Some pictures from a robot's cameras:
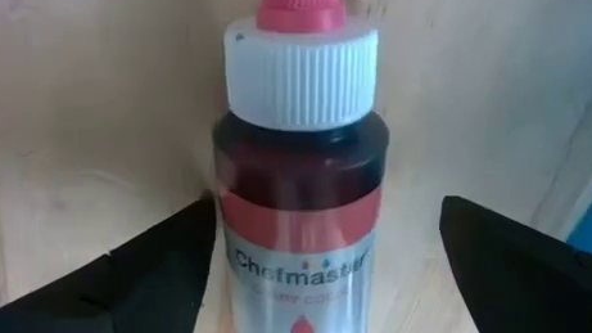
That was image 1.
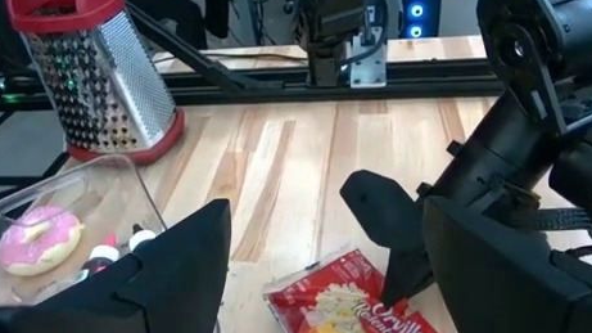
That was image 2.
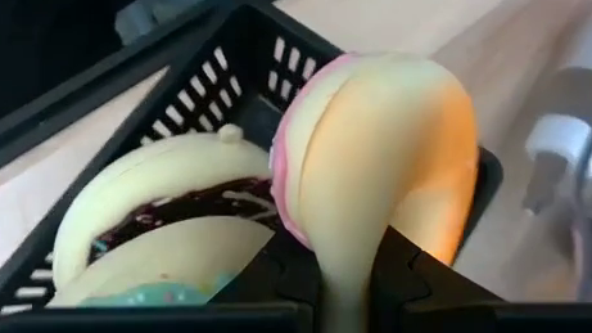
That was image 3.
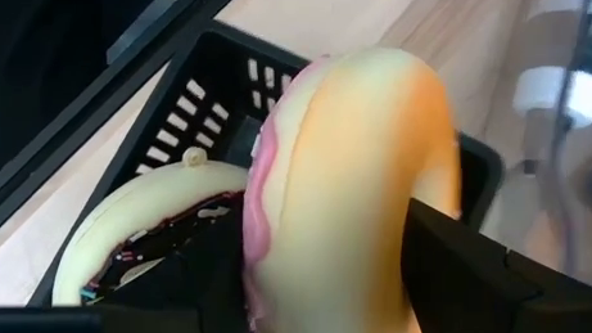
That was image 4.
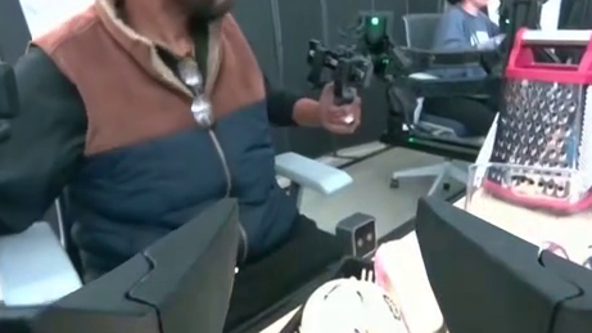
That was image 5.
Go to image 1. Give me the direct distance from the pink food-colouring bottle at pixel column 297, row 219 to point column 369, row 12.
Approx. 0.052 meters
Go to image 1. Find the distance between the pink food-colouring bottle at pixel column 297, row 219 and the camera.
Approx. 0.079 meters
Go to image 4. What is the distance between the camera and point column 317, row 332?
Approx. 0.087 meters
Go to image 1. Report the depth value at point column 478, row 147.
Approx. 0.126 meters
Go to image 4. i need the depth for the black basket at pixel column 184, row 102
Approx. 0.164 meters
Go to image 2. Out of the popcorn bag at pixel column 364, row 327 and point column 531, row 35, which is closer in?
Point column 531, row 35
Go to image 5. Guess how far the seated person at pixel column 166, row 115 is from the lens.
Approx. 0.604 meters
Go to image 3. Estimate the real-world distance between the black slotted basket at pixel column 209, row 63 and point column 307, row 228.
Approx. 0.103 meters
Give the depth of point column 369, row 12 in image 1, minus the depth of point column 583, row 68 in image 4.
-0.055 meters
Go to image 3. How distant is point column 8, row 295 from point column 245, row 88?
Approx. 0.115 meters
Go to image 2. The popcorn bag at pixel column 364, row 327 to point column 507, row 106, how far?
Approx. 0.210 meters
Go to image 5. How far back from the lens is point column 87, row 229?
Approx. 0.616 meters
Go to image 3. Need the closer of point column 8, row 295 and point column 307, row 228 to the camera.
Point column 307, row 228
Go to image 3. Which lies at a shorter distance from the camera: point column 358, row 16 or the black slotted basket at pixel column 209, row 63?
The black slotted basket at pixel column 209, row 63
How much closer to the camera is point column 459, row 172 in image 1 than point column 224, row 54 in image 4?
0.029 meters
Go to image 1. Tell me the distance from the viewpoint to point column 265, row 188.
Approx. 0.077 meters
